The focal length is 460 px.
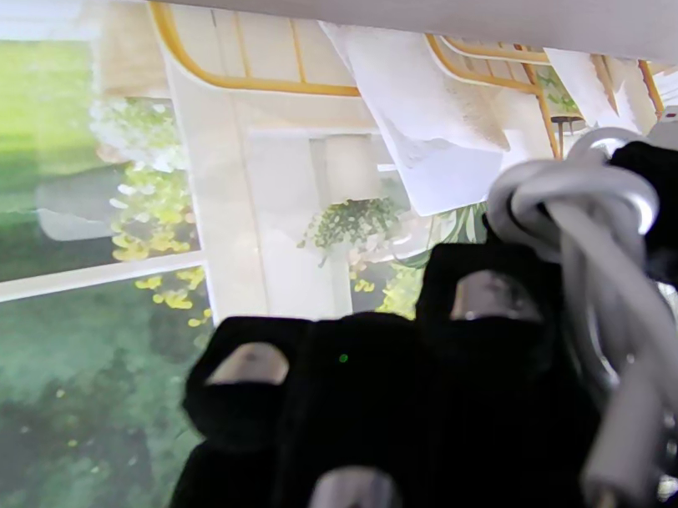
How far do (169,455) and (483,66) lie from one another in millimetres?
539

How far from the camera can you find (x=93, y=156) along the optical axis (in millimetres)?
374

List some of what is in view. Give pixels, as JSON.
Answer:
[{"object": "soft white coiled cable", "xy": [590, 212]}]

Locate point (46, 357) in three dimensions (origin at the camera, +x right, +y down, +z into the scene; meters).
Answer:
(-0.195, 0.070, 0.356)

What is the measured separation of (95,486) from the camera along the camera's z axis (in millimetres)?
366

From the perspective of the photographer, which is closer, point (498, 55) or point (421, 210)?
point (421, 210)

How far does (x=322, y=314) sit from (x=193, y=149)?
0.627 ft

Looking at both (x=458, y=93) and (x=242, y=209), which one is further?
(x=458, y=93)

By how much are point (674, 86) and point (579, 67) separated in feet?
1.387

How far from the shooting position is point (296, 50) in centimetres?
45.0

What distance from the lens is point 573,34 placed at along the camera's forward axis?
21.22 inches

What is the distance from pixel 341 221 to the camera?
473 millimetres

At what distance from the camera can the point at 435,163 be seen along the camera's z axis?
52.5 centimetres

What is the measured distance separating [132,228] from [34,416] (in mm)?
140

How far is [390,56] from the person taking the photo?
0.498 meters

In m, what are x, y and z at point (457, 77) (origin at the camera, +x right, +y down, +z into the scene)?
(0.148, -0.220, 0.543)

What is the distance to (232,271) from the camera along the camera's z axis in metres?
0.420

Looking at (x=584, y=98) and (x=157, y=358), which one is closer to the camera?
(x=157, y=358)
